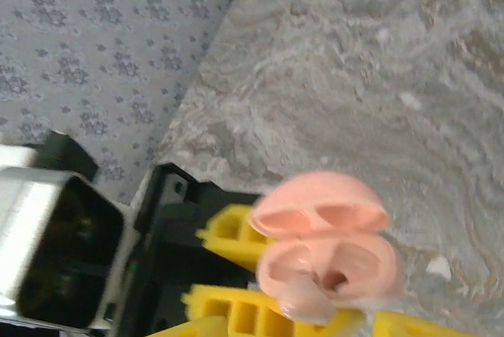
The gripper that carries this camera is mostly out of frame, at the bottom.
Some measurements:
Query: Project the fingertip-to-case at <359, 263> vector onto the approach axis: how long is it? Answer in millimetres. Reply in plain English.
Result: The approach depth from the fingertips to the case at <359, 263> is about 32 millimetres.
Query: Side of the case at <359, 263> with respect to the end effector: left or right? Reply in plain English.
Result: Relative to the end effector, the case at <359, 263> falls on the right.
